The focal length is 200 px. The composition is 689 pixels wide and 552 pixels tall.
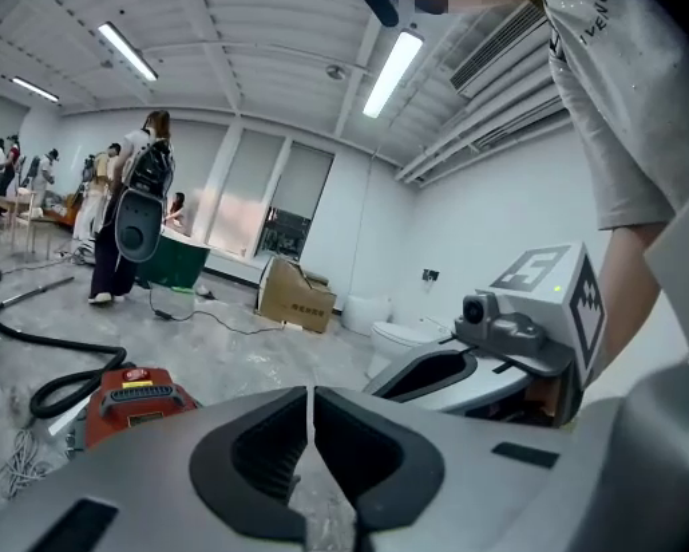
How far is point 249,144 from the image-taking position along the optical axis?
2899 millimetres

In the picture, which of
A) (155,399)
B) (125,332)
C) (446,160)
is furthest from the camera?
(446,160)

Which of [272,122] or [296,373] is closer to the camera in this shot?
[296,373]

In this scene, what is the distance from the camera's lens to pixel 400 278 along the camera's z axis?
3106mm

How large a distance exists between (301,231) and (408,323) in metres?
2.163

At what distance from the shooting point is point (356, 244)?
10.806ft

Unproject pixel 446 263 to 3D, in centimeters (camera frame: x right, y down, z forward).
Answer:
(117.7, -15.5, 227.8)

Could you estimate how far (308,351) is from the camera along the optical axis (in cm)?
162.1

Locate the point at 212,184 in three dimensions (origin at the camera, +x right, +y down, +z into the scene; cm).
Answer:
(-212.1, -156.9, 275.5)

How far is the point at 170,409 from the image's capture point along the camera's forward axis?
0.730 ft

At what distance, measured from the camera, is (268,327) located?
1772 millimetres

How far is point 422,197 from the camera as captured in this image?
3.241 meters

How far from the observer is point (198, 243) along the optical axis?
1898 millimetres

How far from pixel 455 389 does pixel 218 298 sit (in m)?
2.397

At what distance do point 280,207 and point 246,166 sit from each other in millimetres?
917

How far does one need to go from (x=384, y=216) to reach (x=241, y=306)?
8.529ft

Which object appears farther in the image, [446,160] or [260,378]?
[446,160]

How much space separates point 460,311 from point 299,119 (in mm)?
3429

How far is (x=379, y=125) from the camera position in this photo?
2.588 m

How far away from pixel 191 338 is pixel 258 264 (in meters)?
2.104

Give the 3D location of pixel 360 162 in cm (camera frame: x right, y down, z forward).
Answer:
(31.0, -190.6, 323.0)

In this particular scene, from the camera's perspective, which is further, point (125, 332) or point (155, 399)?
point (125, 332)

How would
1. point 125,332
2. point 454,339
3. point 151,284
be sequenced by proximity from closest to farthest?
point 454,339 → point 125,332 → point 151,284
